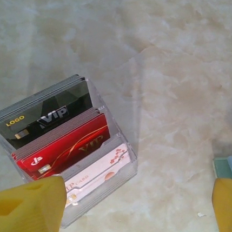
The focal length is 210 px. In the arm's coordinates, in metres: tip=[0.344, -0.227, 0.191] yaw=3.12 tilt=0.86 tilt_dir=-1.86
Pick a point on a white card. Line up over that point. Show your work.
White card: at (97, 172)
Where the gripper would land: (97, 190)
Offset right in the picture ≈ -0.004 m
Offset up in the picture ≈ 0.017 m
Picture right, in the arm's axes = (cos(yaw), sin(yaw)) = (cos(3.12), sin(3.12)) = (-1.000, 0.022)
Picture up, in the arm's axes = (-sin(yaw), cos(yaw)) = (-0.022, -1.000)
Move = offset right * picture right + offset up * picture up = -0.004 * (-1.000, 0.022) + 0.017 * (-0.022, -1.000) = (0.004, -0.017) m
Target = tip + move = (0.344, -0.227) + (0.004, -0.017) = (0.348, -0.244) m
Distance to move = sqrt(0.004^2 + (-0.017)^2) = 0.017 m
Lined up before the move (within 0.02 m)? 0.017 < 0.02, so yes
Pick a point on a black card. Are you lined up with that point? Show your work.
Black card: at (43, 117)
Where the gripper would land: (97, 190)
Offset right in the picture ≈ -0.061 m
Offset up in the picture ≈ 0.065 m
Picture right, in the arm's axes = (cos(yaw), sin(yaw)) = (cos(3.12), sin(3.12)) = (-1.000, 0.022)
Picture up, in the arm's axes = (-sin(yaw), cos(yaw)) = (-0.022, -1.000)
Move = offset right * picture right + offset up * picture up = -0.061 * (-1.000, 0.022) + 0.065 * (-0.022, -1.000) = (0.060, -0.066) m
Target = tip + move = (0.344, -0.227) + (0.060, -0.066) = (0.404, -0.293) m
Distance to move = sqrt(0.060^2 + (-0.066)^2) = 0.089 m
Lined up (within 0.02 m)? 0.089 >= 0.02, so no
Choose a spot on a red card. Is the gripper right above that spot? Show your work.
Red card: at (68, 149)
Where the gripper would land: (97, 190)
Offset right in the picture ≈ -0.036 m
Offset up in the picture ≈ 0.037 m
Picture right, in the arm's axes = (cos(yaw), sin(yaw)) = (cos(3.12), sin(3.12)) = (-1.000, 0.022)
Picture up, in the arm's axes = (-sin(yaw), cos(yaw)) = (-0.022, -1.000)
Move = offset right * picture right + offset up * picture up = -0.036 * (-1.000, 0.022) + 0.037 * (-0.022, -1.000) = (0.035, -0.038) m
Target = tip + move = (0.344, -0.227) + (0.035, -0.038) = (0.379, -0.265) m
Distance to move = sqrt(0.035^2 + (-0.038)^2) = 0.052 m
Lined up (within 0.02 m)? 0.052 >= 0.02, so no
